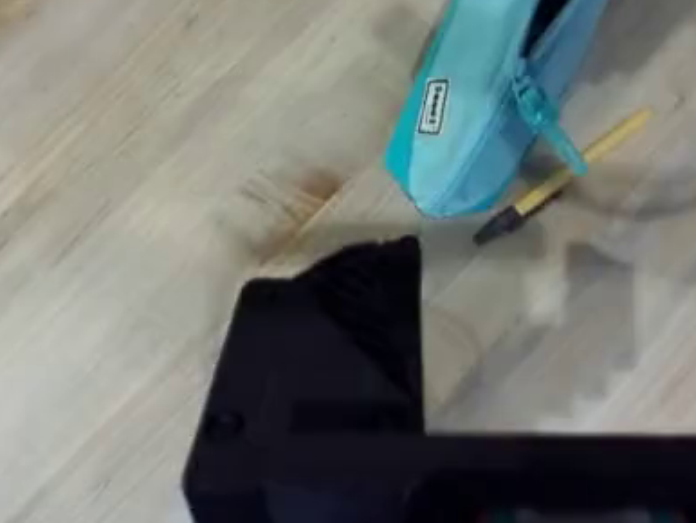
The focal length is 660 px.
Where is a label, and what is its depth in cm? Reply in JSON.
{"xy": [431, 123], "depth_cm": 36.7}
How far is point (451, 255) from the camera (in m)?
0.418
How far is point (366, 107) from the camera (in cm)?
42.6
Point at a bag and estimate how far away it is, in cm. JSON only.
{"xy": [514, 35], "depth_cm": 33.5}
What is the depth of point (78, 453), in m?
0.392
